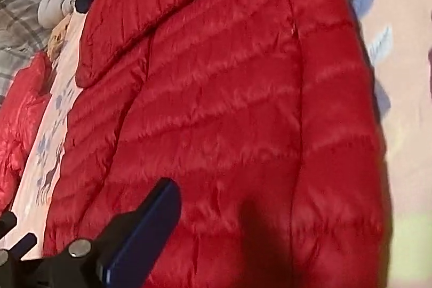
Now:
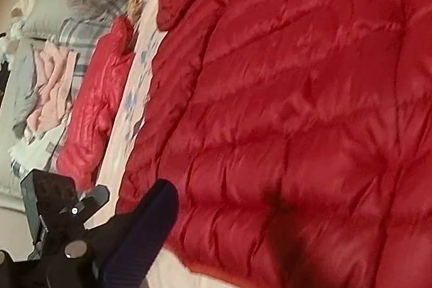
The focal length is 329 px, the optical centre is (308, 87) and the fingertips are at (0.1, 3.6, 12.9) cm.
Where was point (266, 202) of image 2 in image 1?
out of view
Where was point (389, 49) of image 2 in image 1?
[287, 176]
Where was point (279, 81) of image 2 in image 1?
[188, 182]
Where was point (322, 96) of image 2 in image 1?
[227, 207]
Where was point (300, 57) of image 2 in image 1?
[208, 163]
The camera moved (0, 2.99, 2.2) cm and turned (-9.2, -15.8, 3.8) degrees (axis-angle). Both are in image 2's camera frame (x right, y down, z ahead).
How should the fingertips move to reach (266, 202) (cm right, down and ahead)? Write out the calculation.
Same point in image 1: out of view, so can't triangulate
Depth ≈ 13.5 cm
Right of the camera ≈ -1.8 cm
Down from the camera ≈ 5.0 cm
From the fingertips = (right, down, depth) − fingertips = (-1.8, 5.0, 13.5) − (0.1, 3.6, 12.9) = (-1.9, 1.4, 0.6) cm
Is that point where the fingertips would close? maybe
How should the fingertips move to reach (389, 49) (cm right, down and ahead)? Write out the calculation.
Same point in image 1: (287, 176)
Lens distortion: small
Without the rotation = (287, 176) rotated by (9.2, 15.8, -3.8) degrees = (382, 120)
Parallax in y = 120 − 49 = 71 px
Pixels from centre = 120 − 87 = 33 px
Depth = (focal length × move down − pixels from centre × move ahead) ÷ parallax = (329 × 2.99 − 33 × 2.2) ÷ 71 = (983.71 − 72.6) ÷ 71 = 911.11 ÷ 71 = 12.8 cm
Right of the camera = (x − centre x) × depth ÷ focal length = (389 − 308) × 12.8 ÷ 329 = 3.2 cm
Down from the camera = (y − centre y) × depth ÷ focal length = (49 − 87) × 12.8 ÷ 329 = -1.5 cm
From the fingertips = (right, down, depth) − fingertips = (3.2, -1.5, 12.8) − (0.1, 3.6, 12.9) = (3.1, -5.1, -0.1) cm
Is that point where the fingertips would close? no
